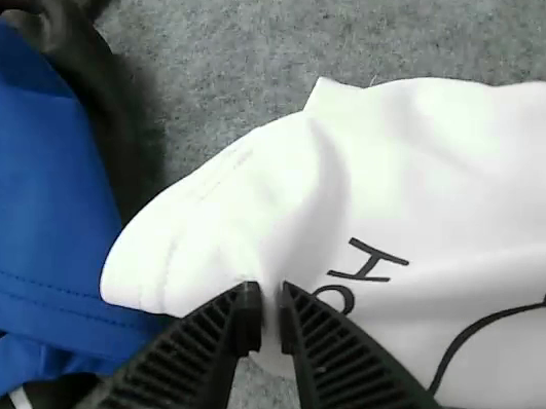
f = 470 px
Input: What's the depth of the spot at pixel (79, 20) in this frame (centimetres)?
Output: Close to 19.1 cm.
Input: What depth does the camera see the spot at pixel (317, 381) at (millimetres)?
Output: Its depth is about 90 mm.
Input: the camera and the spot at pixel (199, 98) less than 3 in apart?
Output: Nope
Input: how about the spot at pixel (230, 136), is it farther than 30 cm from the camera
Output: Nope
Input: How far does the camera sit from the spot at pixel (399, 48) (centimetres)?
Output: About 19.1 cm.
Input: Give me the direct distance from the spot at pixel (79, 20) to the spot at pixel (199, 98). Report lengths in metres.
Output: Straight line: 0.056 m.
